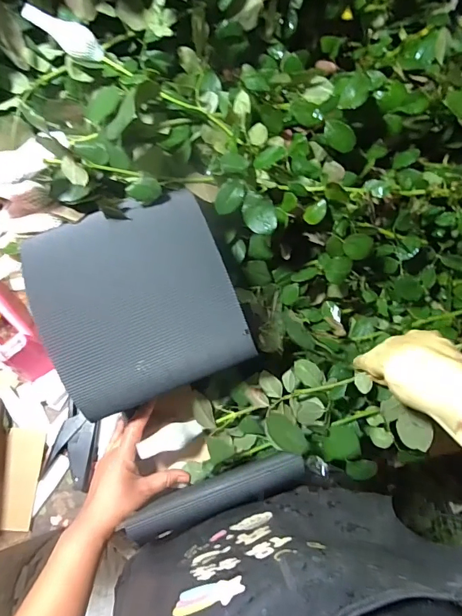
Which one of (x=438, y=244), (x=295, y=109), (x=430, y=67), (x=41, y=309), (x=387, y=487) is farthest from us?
(x=387, y=487)

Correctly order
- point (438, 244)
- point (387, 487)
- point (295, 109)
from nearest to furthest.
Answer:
1. point (295, 109)
2. point (438, 244)
3. point (387, 487)

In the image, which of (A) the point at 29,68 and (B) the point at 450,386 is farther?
(A) the point at 29,68

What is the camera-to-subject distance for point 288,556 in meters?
0.292

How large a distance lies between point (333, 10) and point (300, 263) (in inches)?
14.81

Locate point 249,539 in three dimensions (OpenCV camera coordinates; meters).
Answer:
(0.016, 0.208, 0.360)

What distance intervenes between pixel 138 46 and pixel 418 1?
535 mm

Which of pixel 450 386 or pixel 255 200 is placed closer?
pixel 450 386

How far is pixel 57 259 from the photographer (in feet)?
1.520

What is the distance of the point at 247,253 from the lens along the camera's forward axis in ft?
1.821

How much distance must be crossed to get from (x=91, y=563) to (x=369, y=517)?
308 millimetres

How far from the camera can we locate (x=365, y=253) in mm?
566

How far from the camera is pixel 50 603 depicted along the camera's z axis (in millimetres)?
410

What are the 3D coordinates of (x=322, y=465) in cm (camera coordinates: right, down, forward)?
(11.1, 19.0, 48.4)

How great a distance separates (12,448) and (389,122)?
73.6 cm

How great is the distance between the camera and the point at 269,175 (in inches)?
21.38

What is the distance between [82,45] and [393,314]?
23.04 inches

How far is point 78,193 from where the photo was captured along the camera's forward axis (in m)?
0.481

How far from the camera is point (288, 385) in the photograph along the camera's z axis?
54.7 cm

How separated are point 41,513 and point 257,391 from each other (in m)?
0.384

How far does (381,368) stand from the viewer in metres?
0.482

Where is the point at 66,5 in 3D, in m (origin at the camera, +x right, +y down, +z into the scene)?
(-0.190, -0.348, 0.461)

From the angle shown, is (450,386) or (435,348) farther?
(435,348)
